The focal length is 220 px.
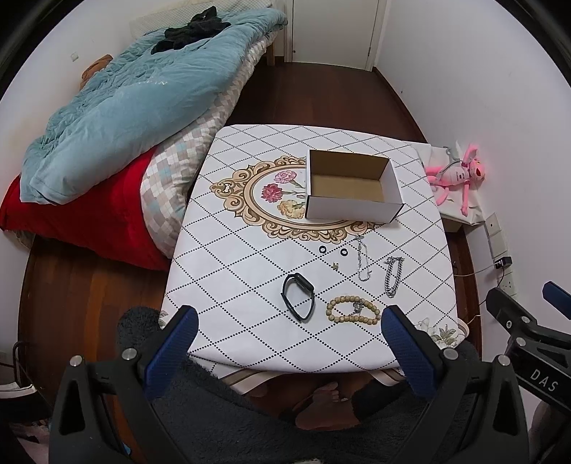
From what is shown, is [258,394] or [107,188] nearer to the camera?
[107,188]

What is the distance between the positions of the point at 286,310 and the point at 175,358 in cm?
27.7

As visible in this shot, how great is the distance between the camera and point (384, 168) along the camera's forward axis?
17.05 inches

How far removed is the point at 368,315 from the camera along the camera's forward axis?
0.333 m

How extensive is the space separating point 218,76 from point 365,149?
1.615 ft

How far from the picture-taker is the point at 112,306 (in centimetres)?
71.6

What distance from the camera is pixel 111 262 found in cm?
80.7

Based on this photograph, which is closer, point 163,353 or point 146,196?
point 163,353

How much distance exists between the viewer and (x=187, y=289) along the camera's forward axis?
35.3cm

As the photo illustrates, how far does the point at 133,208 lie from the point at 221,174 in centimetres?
22.5

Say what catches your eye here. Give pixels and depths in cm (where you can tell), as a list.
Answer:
- thick silver chain [393, 276]
- thin silver chain [363, 258]
- wooden bead bracelet [353, 310]
- blue duvet [135, 97]: 37.7 cm
- black band [298, 296]
- tiny earring [335, 265]: 37.3 cm

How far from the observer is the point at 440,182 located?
2.593ft

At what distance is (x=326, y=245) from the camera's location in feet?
1.292

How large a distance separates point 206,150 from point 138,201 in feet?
0.770

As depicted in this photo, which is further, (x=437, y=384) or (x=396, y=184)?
(x=396, y=184)

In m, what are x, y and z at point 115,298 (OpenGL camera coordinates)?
(-0.754, -0.284, -0.733)

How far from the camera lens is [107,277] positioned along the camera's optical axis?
774 millimetres

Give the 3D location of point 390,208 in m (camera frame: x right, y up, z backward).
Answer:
(0.189, 0.044, -0.370)
